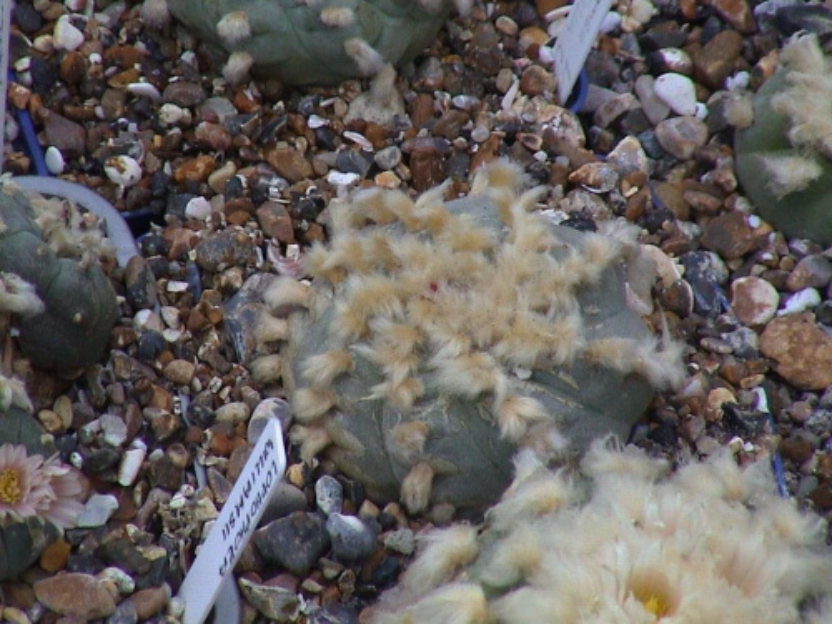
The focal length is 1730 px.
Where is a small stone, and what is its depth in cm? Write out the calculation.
Location: (293, 541)
Opposite edges: (257, 546), (328, 536)
Span in pixels = sqrt((328 - 257)^2 + (546 - 536)^2) = 72 px
True span ≈ 1.8 cm
Depth = focal length * true span / span in pixels = 1730 * 1.8 / 72 = 43.2 cm
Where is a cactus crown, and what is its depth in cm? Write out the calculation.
Location: (460, 335)
Opposite edges: (257, 368), (673, 345)
Span in pixels = sqrt((673 - 257)^2 + (368 - 345)^2) = 417 px
True span ≈ 10.0 cm
Depth = focal length * true span / span in pixels = 1730 * 10.0 / 417 = 41.5 cm
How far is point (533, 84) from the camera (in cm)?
53.8
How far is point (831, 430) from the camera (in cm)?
48.3
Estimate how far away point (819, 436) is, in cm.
48.2
